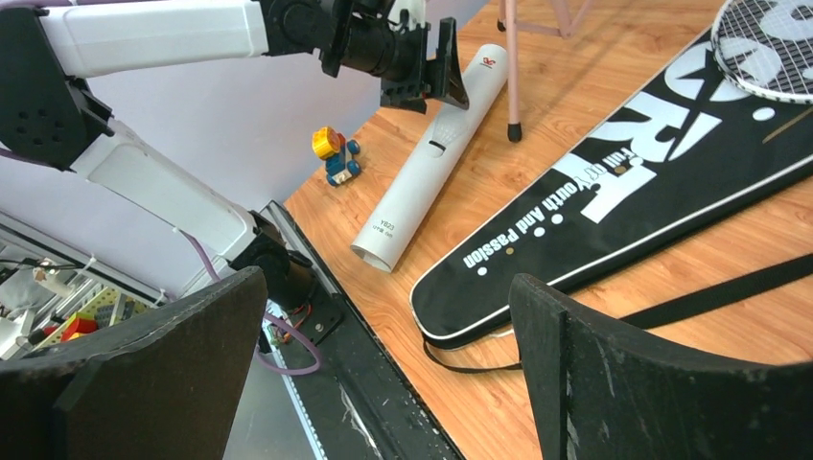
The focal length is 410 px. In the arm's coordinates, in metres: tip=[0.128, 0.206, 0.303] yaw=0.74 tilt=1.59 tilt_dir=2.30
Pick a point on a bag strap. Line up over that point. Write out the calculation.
Bag strap: at (763, 280)
Where the gripper would land: (574, 449)
Error right in the picture ≈ 0.181 m
Error up in the picture ≈ 0.104 m
Picture right, in the arm's axes = (cos(yaw), sin(yaw)) = (cos(0.74), sin(0.74)) = (0.738, 0.674)
Picture up, in the arm's axes = (-sin(yaw), cos(yaw)) = (-0.674, 0.738)
Move = error right * picture right + error up * picture up = 0.181 * (0.738, 0.674) + 0.104 * (-0.674, 0.738) = (0.063, 0.199) m
Goal = tip + move = (0.128, 0.206) + (0.063, 0.199) = (0.191, 0.405) m
Distance to move = sqrt(0.063^2 + 0.199^2) = 0.209 m
Lined up before the move (within 0.02 m)? 0.209 >= 0.02, so no
